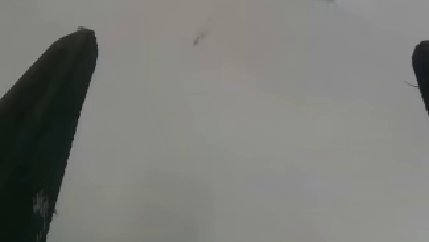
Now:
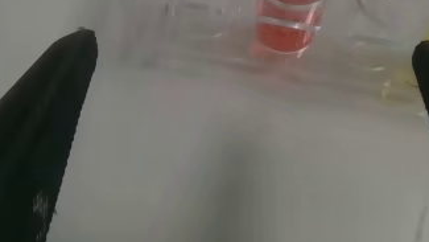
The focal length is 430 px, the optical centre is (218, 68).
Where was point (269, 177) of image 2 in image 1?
out of view
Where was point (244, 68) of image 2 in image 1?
out of view
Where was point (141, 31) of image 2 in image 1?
out of view
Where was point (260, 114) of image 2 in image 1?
out of view
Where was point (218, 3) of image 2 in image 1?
out of view
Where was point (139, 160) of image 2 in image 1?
out of view
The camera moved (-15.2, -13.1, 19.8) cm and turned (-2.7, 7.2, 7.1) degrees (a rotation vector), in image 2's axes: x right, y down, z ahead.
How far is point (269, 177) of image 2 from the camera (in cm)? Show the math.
Match in image 1: out of view, so can't triangulate
Estimated depth ≈ 19.3 cm
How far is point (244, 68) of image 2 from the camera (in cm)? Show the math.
Match in image 1: out of view, so can't triangulate
Estimated depth ≈ 21.4 cm
